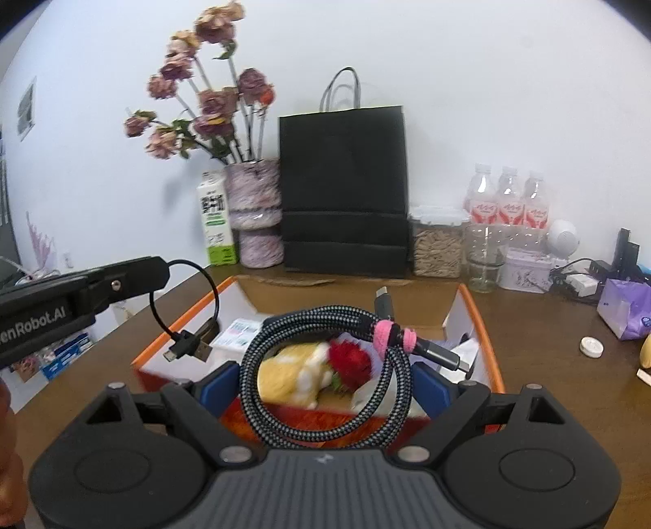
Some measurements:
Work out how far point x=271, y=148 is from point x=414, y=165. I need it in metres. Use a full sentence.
Point x=271, y=148 and point x=414, y=165 sit about 0.342 metres from each other.
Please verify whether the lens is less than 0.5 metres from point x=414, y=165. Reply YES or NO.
NO
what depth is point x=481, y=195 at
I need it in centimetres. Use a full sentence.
Relative to the camera, point x=481, y=195 sits at a depth of 54.1 centimetres.
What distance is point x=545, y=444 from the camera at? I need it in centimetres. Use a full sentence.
From the viewpoint of this photo, point x=545, y=444 is 4.9 centimetres away.
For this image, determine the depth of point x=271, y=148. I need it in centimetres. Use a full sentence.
Point x=271, y=148 is at a depth of 67.1 centimetres.
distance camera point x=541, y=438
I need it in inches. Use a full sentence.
The distance between the lens and point x=541, y=438 is 2.0 inches.
